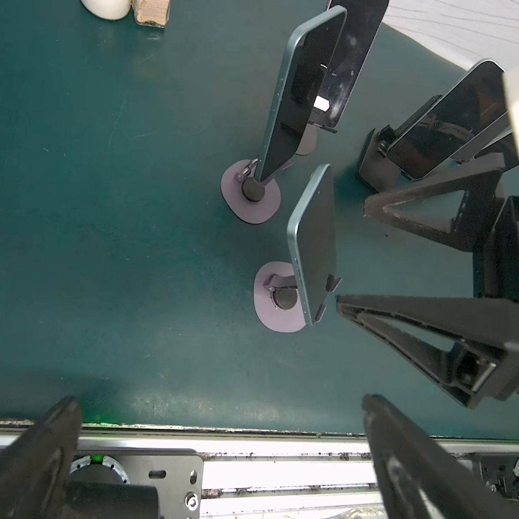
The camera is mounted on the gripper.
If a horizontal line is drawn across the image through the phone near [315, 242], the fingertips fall below it.
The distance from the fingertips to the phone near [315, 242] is 0.168 meters.
